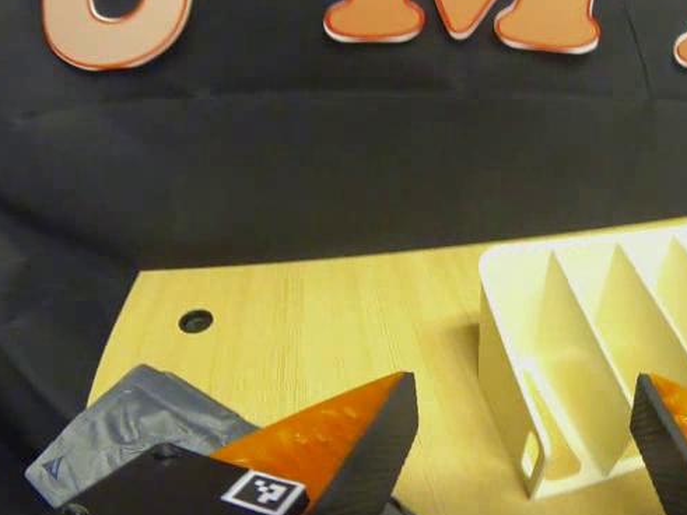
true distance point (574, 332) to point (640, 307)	89 mm
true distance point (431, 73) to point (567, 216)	387 mm
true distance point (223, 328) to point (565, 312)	471 mm
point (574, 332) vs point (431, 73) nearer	point (574, 332)
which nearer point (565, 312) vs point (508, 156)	point (565, 312)
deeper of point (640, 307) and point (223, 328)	point (223, 328)
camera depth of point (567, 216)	710 mm
